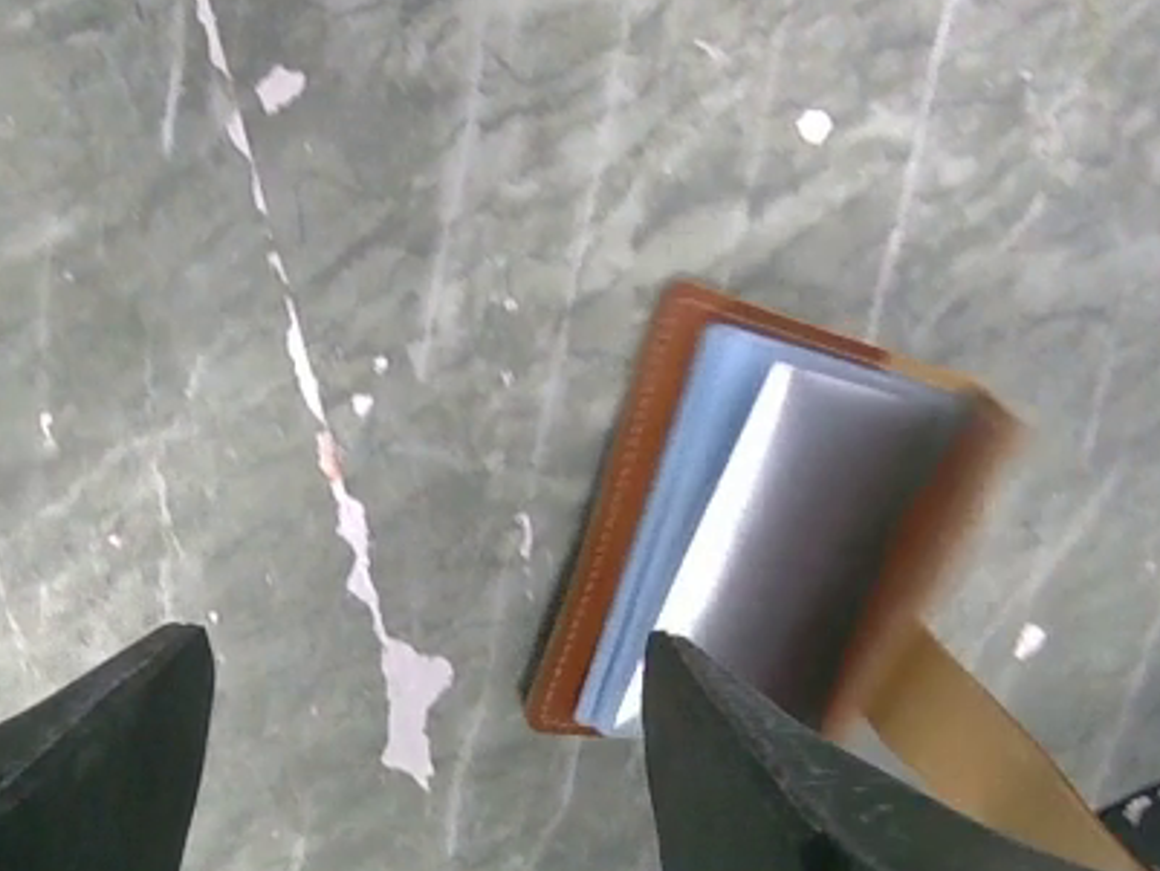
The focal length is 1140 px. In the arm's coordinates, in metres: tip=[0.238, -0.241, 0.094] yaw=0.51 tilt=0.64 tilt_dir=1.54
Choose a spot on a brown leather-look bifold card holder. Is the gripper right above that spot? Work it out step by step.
Brown leather-look bifold card holder: at (901, 681)
Going straight down, the gripper lands at: (330, 476)
Offset right in the image ≈ 0.138 m
Offset up in the image ≈ -0.065 m
Image right, in the arm's axes = (cos(yaw), sin(yaw)) = (cos(0.51), sin(0.51)) = (0.873, 0.488)
Image up, in the arm's axes = (-sin(yaw), cos(yaw)) = (-0.488, 0.873)
Move = offset right × image right + offset up × image up = 0.138 × (0.873, 0.488) + (-0.065) × (-0.488, 0.873) = (0.152, 0.011) m
New position = tip + move = (0.238, -0.241) + (0.152, 0.011) = (0.390, -0.230) m
Length of the move = √(0.152² + 0.011²) = 0.152 m
Lined up (within 0.02 m)? 0.152 ≥ 0.02, so no
